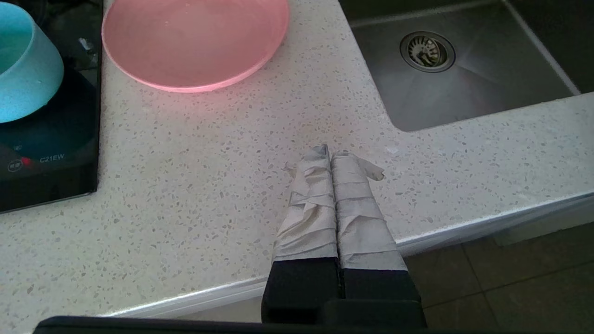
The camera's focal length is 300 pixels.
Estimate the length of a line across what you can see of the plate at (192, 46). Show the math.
Physical span ≈ 17.7 cm
Edge pixels: (103, 46), (279, 46)
Span in pixels = 279 − 103 = 176 px
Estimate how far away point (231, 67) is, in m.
0.323
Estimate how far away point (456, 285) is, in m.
1.023
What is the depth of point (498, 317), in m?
0.986
